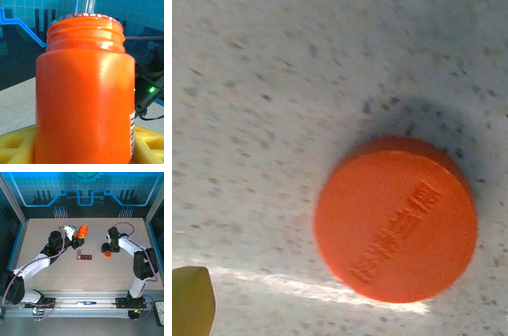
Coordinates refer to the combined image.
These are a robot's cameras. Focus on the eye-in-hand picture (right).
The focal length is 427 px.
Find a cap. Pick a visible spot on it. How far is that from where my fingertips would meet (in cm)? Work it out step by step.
Where the fingertips would meet: at (369, 287), depth ≈ 9.3 cm
Cap: at (395, 218), depth ≈ 12.8 cm
Forward = object depth - fingertip depth = 12.8 - 9.3 = 3.5 cm
Right of the fingertips ≈ 0.8 cm
Down from the fingertips ≈ -0.8 cm
Distance = sqrt(forward^2 + right^2 + down^2) = sqrt(3.5^2 + 0.8^2 + (-0.8)^2) = 3.7 cm
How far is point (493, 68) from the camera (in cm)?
13.4
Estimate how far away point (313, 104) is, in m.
0.14
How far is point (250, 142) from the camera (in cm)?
15.0
